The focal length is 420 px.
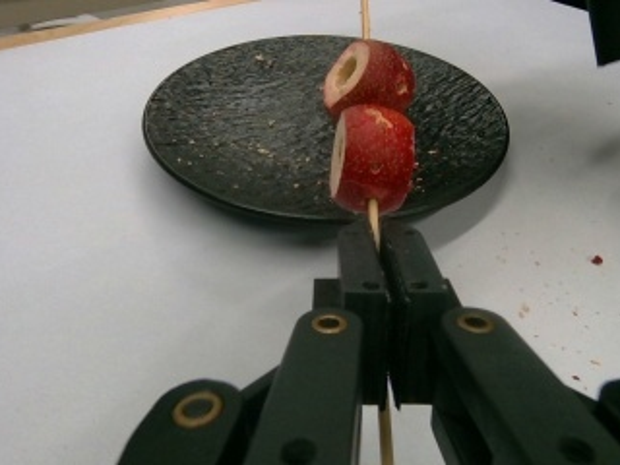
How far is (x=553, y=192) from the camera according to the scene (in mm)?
228

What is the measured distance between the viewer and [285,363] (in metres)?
0.062

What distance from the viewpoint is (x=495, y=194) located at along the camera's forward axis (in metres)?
0.226

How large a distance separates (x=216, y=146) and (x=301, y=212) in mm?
77

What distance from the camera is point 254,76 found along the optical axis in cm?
29.0

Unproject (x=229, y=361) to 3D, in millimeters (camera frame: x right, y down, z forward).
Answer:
(-29, 47, 156)

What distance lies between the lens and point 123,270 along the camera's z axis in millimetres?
186

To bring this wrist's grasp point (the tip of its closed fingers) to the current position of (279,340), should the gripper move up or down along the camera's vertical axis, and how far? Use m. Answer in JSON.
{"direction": "down", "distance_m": 0.034}

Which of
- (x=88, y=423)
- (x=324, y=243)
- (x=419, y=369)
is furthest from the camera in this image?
(x=324, y=243)

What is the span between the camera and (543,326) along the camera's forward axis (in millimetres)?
166

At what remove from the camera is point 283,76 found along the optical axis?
295 millimetres

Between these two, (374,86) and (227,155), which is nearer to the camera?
(374,86)

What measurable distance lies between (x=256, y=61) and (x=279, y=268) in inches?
7.01

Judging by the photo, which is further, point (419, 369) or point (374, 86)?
point (374, 86)

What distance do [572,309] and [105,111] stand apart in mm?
291

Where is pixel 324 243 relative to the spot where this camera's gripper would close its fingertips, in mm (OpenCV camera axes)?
(-8, -3, 86)

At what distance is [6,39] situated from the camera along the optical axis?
412mm

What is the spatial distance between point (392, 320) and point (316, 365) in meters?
0.026

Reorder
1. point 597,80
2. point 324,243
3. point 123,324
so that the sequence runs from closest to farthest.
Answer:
point 123,324 < point 324,243 < point 597,80

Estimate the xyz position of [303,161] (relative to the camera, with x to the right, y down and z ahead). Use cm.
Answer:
(-0.3, -3.8, 22.8)

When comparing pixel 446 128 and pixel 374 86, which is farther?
pixel 446 128

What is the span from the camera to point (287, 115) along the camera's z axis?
0.263 metres

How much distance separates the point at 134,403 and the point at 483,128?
219mm

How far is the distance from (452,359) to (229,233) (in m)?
0.152

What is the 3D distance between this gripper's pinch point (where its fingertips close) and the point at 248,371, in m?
0.070

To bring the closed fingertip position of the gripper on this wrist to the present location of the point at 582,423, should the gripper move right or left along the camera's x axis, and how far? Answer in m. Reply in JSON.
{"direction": "right", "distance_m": 0.016}

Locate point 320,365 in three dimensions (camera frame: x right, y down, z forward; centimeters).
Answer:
(0.2, 1.9, 6.1)
